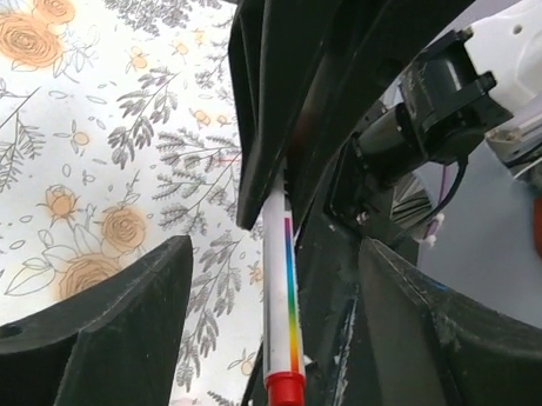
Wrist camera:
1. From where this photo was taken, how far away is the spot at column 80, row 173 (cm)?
28 centimeters
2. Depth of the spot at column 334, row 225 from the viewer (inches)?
16 inches
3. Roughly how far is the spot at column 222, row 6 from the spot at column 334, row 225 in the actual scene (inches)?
9 inches
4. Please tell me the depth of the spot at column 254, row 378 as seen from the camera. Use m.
0.29 meters
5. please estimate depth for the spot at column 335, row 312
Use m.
0.36 meters
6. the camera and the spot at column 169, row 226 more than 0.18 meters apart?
Yes
